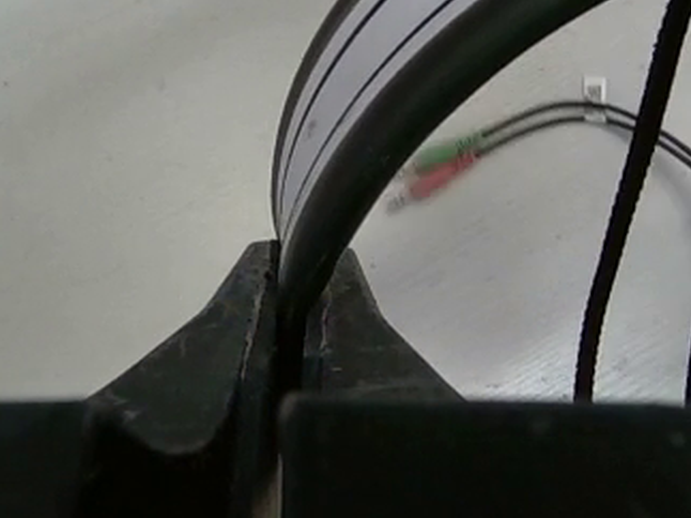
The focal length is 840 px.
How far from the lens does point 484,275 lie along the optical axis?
38.7 cm

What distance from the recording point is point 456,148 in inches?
15.32

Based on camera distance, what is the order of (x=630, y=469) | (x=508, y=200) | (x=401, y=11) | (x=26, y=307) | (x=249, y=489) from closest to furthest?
(x=630, y=469)
(x=249, y=489)
(x=401, y=11)
(x=26, y=307)
(x=508, y=200)

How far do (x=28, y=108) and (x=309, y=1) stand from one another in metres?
0.137

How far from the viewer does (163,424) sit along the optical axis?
74 millimetres

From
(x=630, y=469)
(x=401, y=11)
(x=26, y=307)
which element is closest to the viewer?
(x=630, y=469)

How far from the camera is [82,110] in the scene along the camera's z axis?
373 mm

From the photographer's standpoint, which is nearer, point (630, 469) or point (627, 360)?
point (630, 469)

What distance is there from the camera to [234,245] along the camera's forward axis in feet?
1.235

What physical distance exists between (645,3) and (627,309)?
0.150 metres

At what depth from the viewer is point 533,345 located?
387 mm

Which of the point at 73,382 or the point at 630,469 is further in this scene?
the point at 73,382

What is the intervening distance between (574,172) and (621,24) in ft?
0.256

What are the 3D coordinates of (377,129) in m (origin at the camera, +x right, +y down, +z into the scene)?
(0.004, -0.016, 0.100)

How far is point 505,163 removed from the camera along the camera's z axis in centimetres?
39.1

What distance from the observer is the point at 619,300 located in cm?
39.2

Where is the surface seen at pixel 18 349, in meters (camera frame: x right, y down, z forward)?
(-0.141, 0.039, 0.365)

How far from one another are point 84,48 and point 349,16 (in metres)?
0.286

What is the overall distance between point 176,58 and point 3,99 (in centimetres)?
8.0

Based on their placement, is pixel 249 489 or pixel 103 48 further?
pixel 103 48

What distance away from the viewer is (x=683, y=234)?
1.302ft

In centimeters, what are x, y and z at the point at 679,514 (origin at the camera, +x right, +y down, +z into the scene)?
(1.3, 1.0, 3.4)

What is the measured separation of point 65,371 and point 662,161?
289mm
